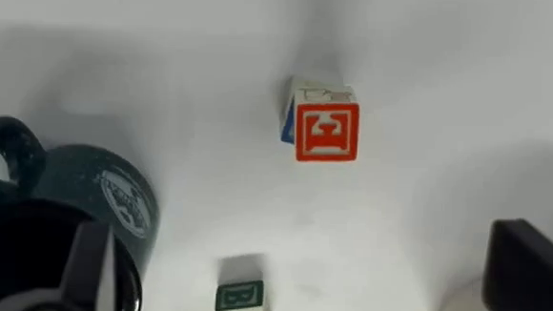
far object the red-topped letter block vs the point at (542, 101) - The point at (542, 101).
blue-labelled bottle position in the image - Blue-labelled bottle not visible.
